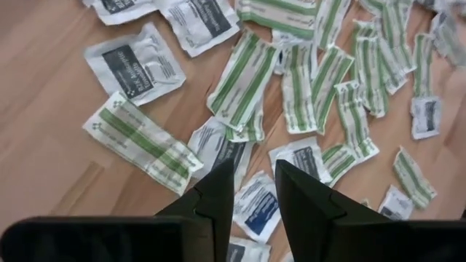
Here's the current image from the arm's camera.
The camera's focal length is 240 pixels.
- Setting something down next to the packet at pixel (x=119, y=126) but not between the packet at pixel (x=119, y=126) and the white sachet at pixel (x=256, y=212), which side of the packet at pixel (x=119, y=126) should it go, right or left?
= left
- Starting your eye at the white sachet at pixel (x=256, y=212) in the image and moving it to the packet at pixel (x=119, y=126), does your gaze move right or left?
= left
